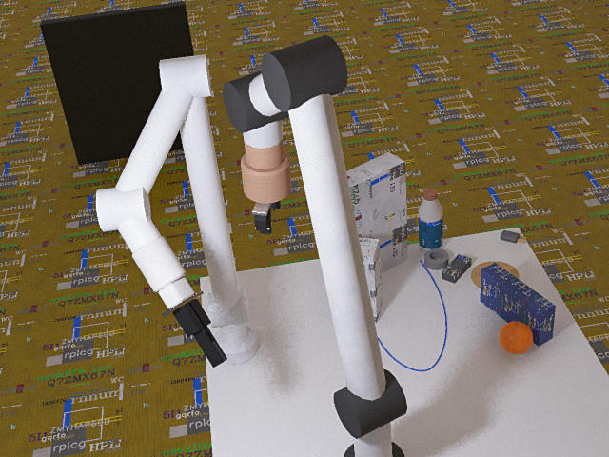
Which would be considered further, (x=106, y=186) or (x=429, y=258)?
(x=106, y=186)

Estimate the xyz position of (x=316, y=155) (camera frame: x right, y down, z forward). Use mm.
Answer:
(16, -100, 1200)

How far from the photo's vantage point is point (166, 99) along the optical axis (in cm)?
138.5

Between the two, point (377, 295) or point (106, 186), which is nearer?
point (377, 295)

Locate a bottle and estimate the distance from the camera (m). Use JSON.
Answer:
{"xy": [430, 222], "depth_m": 1.936}

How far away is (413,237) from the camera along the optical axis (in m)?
3.134

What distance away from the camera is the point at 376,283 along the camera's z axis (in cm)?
177.4

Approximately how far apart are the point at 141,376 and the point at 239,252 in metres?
0.656

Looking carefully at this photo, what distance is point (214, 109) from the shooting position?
13.427 ft

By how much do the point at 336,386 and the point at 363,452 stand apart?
0.256 m

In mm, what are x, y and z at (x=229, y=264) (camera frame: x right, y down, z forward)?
(-139, 66, 1633)

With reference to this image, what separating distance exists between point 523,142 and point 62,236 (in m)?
1.882

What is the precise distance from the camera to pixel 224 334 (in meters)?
1.738

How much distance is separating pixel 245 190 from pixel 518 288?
2.040ft

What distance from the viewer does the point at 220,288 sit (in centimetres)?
166.0

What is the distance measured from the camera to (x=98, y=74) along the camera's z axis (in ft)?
11.682

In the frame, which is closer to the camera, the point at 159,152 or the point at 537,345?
the point at 159,152

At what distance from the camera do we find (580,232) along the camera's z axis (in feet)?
10.067

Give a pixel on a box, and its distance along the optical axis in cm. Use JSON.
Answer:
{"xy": [456, 268], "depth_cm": 190.6}
